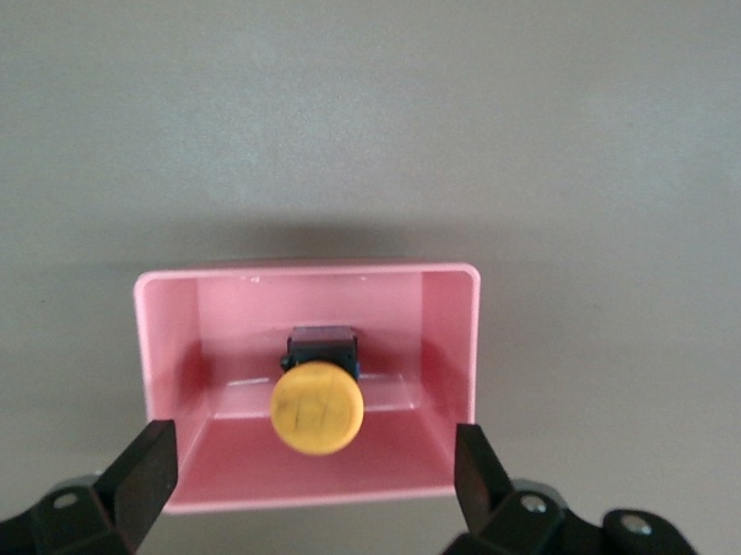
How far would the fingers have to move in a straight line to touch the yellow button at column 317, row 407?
about 3.0cm
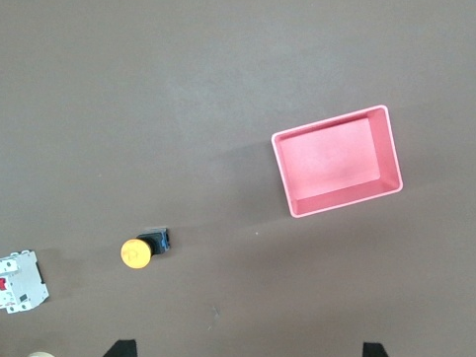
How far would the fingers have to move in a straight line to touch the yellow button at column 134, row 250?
about 34.8cm
